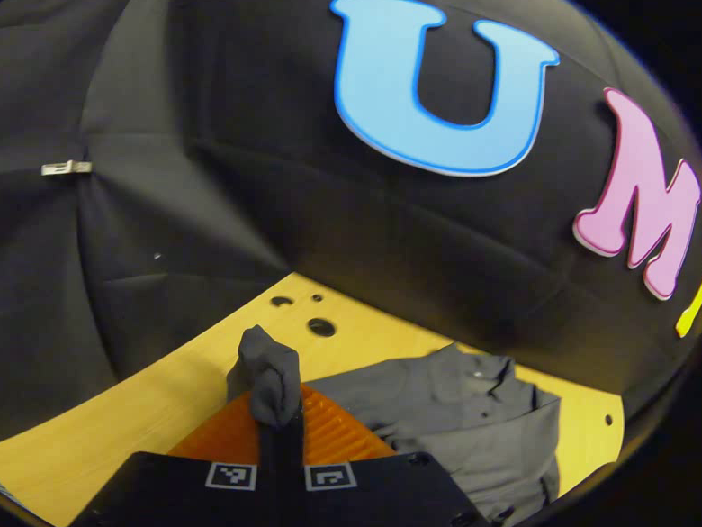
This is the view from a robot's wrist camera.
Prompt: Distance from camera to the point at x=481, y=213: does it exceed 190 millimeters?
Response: Yes.

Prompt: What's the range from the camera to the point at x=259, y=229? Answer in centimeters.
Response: 58.1 centimeters, roughly.

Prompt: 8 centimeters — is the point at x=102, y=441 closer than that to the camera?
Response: No.

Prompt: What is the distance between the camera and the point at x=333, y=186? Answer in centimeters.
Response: Around 45.2 centimeters.

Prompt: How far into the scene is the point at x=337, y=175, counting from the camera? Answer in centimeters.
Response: Around 43.7 centimeters.

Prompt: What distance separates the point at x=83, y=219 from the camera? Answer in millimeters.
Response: Estimated at 391 millimeters.

